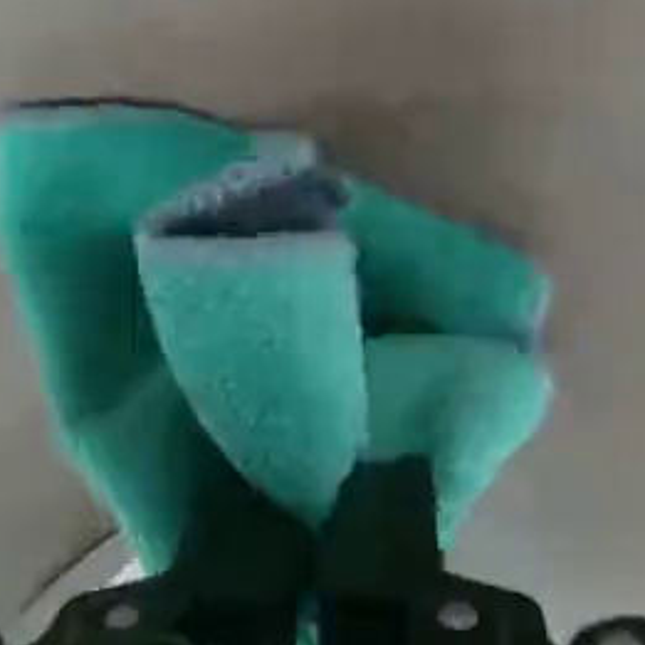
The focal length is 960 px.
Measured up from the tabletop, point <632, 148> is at 0.0 cm.
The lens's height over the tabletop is 20.7 cm.
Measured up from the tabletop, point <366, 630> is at 13.7 cm.
